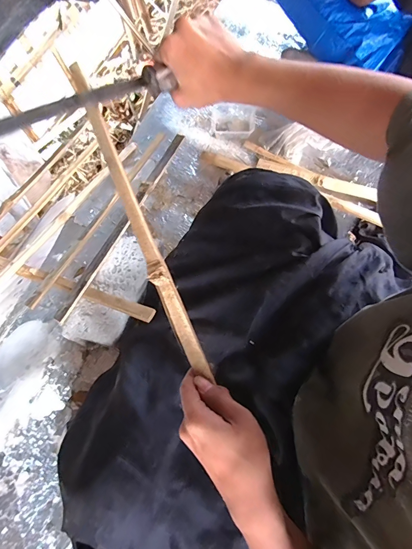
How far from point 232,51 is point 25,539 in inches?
32.23

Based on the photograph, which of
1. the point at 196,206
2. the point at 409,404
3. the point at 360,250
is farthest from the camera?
the point at 196,206

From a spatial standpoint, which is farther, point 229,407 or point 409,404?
point 229,407

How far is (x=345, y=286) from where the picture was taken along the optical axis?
1.675ft

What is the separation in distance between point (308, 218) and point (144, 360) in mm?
355

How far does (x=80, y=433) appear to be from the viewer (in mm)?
519

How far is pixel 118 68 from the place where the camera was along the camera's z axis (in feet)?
4.921

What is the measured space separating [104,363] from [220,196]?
408 millimetres

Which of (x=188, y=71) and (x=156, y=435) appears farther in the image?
(x=156, y=435)

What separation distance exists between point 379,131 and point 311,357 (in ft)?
0.999

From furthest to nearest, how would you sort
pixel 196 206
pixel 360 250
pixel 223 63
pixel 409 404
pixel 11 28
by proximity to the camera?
pixel 11 28 > pixel 196 206 > pixel 360 250 > pixel 223 63 > pixel 409 404

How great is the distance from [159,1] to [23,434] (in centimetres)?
188.5

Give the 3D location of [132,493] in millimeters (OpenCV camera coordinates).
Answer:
(-96, 285, 431)

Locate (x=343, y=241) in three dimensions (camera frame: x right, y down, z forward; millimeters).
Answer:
(228, -55, 551)

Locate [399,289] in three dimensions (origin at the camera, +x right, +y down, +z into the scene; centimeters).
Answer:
(30.9, 2.3, 52.8)

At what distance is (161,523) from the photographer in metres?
0.426

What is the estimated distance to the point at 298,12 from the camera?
0.727 m

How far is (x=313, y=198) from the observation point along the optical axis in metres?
0.532

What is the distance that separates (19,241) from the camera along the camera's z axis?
49.72 inches

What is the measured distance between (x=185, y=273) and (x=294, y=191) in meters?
0.231

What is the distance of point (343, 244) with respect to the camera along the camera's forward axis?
54.5 cm

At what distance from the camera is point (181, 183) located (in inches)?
32.20

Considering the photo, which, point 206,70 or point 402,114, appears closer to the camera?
point 402,114
